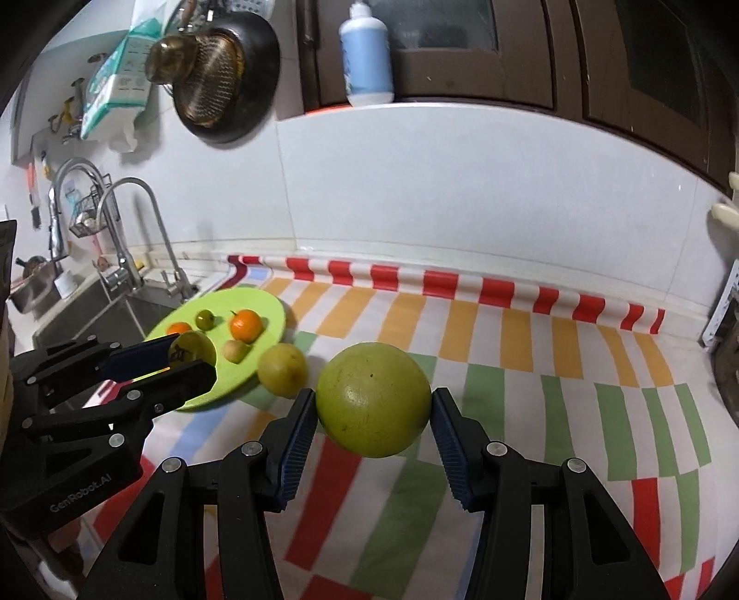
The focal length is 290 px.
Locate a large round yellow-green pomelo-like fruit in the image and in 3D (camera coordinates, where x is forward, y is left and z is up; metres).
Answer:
(374, 398), at (0.098, 0.000, -0.029)

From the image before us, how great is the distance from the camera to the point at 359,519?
16.4 cm

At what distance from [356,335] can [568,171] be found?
0.321m

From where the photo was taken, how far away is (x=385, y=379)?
0.101 meters

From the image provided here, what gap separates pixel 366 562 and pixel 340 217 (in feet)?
1.281

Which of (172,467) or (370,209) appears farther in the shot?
(370,209)

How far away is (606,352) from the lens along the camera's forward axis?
26.2 cm

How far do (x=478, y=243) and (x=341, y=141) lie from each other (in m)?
0.219

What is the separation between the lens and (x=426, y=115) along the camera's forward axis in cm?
26.0

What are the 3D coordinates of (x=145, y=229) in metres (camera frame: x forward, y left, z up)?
(0.550, 0.609, 0.235)

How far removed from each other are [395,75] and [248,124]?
0.716ft

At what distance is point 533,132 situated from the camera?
0.751ft

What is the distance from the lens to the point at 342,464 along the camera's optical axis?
202 mm

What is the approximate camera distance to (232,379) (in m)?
0.257

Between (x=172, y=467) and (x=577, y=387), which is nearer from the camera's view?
(x=172, y=467)

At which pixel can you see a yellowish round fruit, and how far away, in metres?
(282, 369), 0.234 metres

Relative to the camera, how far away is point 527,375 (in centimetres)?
25.6

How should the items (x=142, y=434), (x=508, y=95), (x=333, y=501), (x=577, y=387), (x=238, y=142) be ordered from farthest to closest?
(x=238, y=142) > (x=508, y=95) > (x=577, y=387) > (x=333, y=501) > (x=142, y=434)

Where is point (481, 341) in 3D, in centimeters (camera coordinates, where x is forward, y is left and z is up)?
(30.2, -12.1, -2.7)

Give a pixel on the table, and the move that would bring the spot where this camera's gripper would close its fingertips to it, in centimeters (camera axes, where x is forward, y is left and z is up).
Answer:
(508, 369), offset (13.6, -13.7, -1.7)
